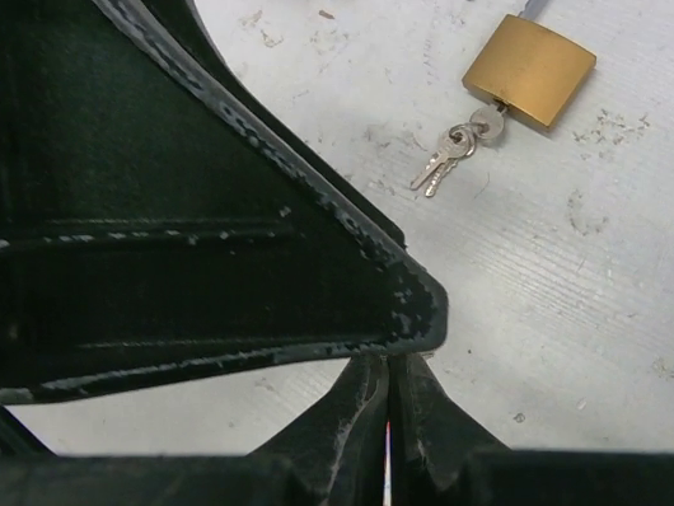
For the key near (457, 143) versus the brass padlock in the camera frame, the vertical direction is down.
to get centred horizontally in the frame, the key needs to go left.
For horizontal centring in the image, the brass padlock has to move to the left.
